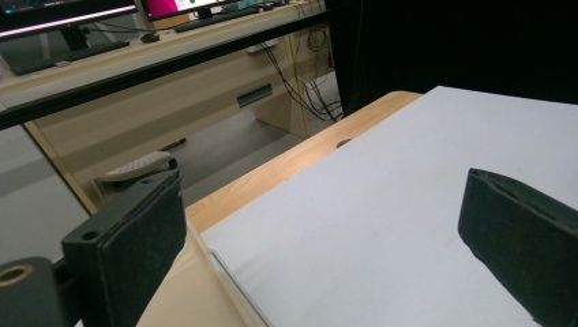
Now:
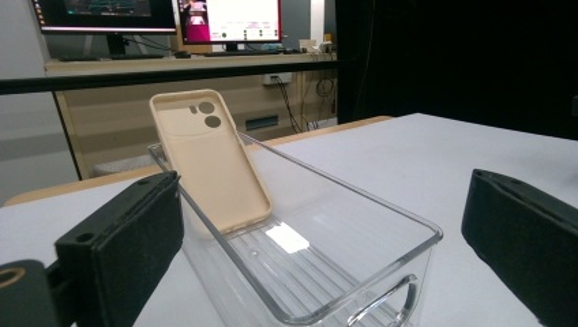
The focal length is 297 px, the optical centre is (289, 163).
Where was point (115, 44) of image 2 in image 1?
[73, 38]
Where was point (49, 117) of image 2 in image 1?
[22, 145]
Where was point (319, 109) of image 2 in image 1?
[315, 66]
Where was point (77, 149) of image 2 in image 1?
[64, 170]
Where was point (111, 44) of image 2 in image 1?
[68, 39]
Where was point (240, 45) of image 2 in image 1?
[213, 8]
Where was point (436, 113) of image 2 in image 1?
[450, 55]
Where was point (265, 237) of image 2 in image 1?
out of view
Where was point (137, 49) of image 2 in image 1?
[101, 36]
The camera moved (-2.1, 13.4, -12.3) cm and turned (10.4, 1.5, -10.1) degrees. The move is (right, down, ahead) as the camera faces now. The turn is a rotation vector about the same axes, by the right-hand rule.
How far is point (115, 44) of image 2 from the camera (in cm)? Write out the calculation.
In image 1: (73, 38)
Lens distortion: small
Without the rotation = (73, 38) rotated by (-10.4, -1.5, 10.1) degrees = (96, 62)
Disparity in x = 96 - 115 = -19 px
Pixels from centre = 96 - 289 = -193 px
Depth = (focal length × move right - pixels from centre × move ahead) / disparity = (297 × (-2.1) - (-193) × (-12.3)) / (-19) = (-623.7 - 2373.9) / (-19) = -2997.6 / (-19) = 157.8 cm
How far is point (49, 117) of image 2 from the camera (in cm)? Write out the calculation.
In image 1: (22, 145)
Lens distortion: small
Without the rotation = (22, 145) rotated by (-10.4, -1.5, 10.1) degrees = (13, 151)
Disparity in x = 13 - 49 = -36 px
Pixels from centre = 13 - 289 = -276 px
Depth = (focal length × move right - pixels from centre × move ahead) / disparity = (297 × (-2.1) - (-276) × (-12.3)) / (-36) = (-623.7 - 3394.8) / (-36) = -4018.5 / (-36) = 111.6 cm
